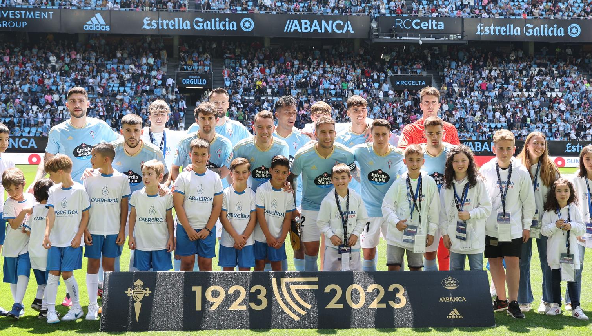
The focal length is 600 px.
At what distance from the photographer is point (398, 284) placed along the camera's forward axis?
5.69 metres

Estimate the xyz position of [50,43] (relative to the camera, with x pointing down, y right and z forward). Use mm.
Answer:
(-7489, -14773, 36160)

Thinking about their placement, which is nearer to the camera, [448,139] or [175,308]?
[175,308]

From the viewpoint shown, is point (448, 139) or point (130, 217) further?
point (448, 139)

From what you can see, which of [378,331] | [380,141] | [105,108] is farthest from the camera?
[105,108]

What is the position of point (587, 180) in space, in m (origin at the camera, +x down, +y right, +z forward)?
(0.13, 3.13, 6.35)

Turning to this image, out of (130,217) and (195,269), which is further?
(195,269)

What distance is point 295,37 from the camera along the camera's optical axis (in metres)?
35.3

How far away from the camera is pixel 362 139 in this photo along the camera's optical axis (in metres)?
7.62

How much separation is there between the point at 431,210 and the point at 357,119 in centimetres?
184

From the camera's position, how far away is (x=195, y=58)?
36.1m

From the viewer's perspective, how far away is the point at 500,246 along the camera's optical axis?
20.1 feet

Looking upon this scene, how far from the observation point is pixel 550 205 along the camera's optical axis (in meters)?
6.12

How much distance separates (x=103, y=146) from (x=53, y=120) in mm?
26660

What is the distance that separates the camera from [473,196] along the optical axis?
6014 mm

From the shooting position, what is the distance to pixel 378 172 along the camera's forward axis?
672cm

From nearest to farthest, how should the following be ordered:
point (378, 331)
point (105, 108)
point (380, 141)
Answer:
point (378, 331) < point (380, 141) < point (105, 108)

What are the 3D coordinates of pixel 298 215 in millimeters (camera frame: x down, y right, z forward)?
(527, 24, 6551)

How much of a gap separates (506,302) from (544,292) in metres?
0.42

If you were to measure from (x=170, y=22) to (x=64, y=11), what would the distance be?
19.2ft

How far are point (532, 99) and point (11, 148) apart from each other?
28164 mm

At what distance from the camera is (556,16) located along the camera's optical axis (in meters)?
37.3

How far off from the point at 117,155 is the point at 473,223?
12.9ft
